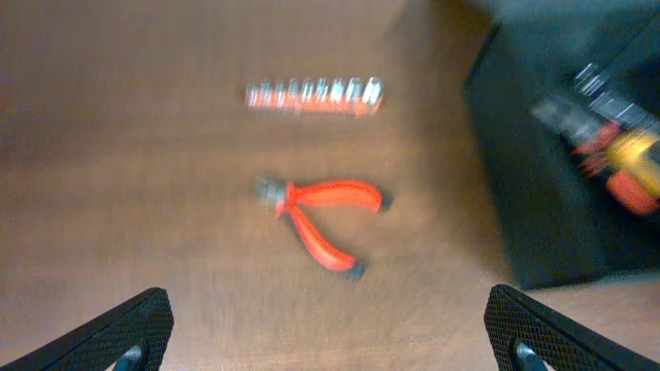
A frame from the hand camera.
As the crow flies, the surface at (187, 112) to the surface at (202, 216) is 4.1 inches.
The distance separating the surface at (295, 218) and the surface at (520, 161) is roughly 6.4 inches.
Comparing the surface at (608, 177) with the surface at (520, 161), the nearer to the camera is the surface at (520, 161).
